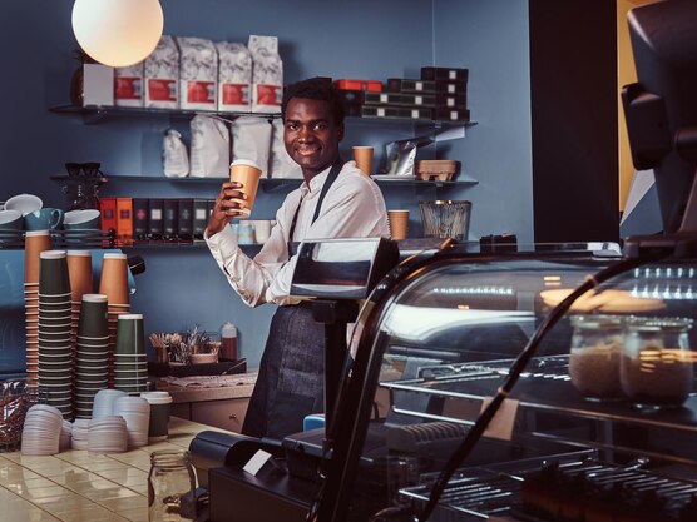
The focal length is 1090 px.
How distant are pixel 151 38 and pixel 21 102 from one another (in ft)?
5.51

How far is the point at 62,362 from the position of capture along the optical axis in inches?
131

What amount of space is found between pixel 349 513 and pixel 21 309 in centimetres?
269

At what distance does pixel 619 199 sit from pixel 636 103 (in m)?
5.40

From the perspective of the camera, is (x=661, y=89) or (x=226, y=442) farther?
(x=226, y=442)

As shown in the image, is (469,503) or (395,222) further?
(395,222)

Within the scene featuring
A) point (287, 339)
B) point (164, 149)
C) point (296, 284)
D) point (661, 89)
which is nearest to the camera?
point (661, 89)

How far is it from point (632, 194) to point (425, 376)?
4035mm

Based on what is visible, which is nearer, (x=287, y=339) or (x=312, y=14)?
(x=287, y=339)

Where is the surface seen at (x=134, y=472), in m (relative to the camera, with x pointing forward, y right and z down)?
(2.73, -0.53, 0.53)

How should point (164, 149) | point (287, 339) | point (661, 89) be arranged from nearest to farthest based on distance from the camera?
point (661, 89) → point (287, 339) → point (164, 149)

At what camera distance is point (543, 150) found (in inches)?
241

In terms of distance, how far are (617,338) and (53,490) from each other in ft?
5.26

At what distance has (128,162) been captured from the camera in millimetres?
5904

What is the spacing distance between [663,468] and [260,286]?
2.37 m

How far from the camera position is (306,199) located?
12.7 ft

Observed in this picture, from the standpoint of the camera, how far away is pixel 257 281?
12.5 ft

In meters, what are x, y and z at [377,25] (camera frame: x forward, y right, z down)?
(6.66, 0.18, -1.44)

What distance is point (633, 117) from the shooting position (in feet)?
4.74

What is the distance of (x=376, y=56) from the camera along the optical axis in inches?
262

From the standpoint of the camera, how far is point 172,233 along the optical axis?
5.69 metres

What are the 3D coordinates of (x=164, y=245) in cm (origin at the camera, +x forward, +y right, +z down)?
(582, -98, -8)

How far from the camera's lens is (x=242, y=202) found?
139 inches
